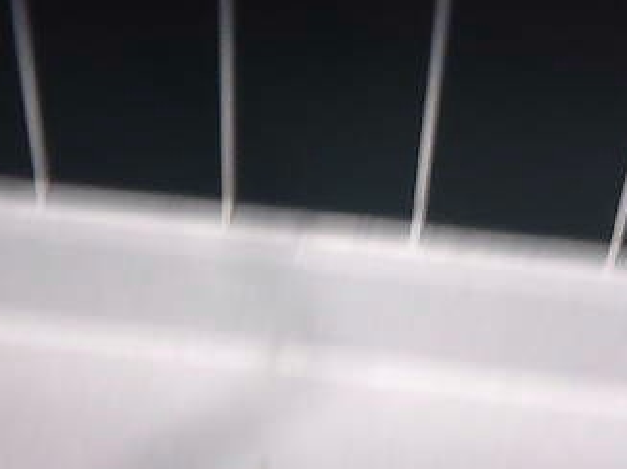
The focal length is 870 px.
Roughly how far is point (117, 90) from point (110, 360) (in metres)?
0.112

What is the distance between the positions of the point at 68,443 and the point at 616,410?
0.697ft

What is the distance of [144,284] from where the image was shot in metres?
0.366

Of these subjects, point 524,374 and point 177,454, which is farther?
point 524,374

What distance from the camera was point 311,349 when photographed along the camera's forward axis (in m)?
0.366

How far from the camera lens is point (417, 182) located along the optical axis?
13.24 inches

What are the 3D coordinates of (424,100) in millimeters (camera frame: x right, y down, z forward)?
(41, -49, 318)

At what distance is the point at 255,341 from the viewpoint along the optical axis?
0.368 metres

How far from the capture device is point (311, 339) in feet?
1.200

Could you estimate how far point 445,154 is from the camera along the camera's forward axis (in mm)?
328

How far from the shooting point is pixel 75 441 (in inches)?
12.93

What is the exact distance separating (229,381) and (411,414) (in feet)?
0.244

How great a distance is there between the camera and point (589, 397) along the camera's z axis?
0.354m

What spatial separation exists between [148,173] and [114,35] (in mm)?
57

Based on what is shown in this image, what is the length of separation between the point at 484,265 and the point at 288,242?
7.8 centimetres

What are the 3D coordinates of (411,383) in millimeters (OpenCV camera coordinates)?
(40, 61, 358)

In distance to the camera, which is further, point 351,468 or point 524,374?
point 524,374

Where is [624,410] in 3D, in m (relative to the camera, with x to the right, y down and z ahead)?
(0.125, 0.071, 0.349)

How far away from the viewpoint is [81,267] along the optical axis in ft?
1.203

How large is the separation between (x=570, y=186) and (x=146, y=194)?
16.8 cm
